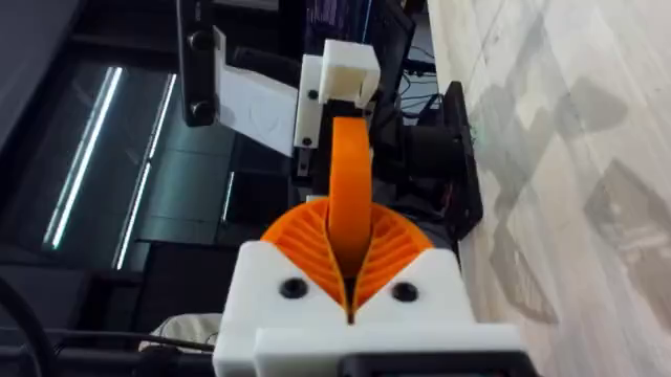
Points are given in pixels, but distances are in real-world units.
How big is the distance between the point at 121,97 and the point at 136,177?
2.158 ft

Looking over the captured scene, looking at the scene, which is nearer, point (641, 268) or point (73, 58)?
point (641, 268)

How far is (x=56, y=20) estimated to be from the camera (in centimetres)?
269.2

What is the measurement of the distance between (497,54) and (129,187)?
3.014 m

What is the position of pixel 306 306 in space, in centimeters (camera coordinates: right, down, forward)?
(-0.9, 3.4, 10.6)

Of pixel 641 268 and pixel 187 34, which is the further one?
pixel 187 34

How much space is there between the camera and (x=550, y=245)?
11.02 inches

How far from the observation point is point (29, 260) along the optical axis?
249.5cm

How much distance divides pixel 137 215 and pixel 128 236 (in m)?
0.192

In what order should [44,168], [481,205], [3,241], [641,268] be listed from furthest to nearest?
[44,168]
[3,241]
[481,205]
[641,268]

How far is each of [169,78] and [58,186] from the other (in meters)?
1.133

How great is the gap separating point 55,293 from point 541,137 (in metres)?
2.425

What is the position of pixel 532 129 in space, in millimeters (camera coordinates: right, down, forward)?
(160, -44, 321)

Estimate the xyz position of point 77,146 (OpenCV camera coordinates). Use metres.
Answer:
(-1.904, -0.262, 2.772)

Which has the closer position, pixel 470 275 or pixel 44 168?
pixel 470 275

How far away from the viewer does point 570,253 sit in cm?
25.9

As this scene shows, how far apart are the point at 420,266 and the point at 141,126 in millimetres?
3292

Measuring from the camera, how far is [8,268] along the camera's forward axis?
201.2 centimetres

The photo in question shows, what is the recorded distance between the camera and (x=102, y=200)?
279.6 cm

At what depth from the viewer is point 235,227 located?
10.585 ft

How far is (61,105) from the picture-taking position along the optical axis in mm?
2817

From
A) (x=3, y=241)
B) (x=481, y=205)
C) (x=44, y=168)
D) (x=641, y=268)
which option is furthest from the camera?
(x=44, y=168)

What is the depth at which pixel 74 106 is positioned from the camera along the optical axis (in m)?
2.845
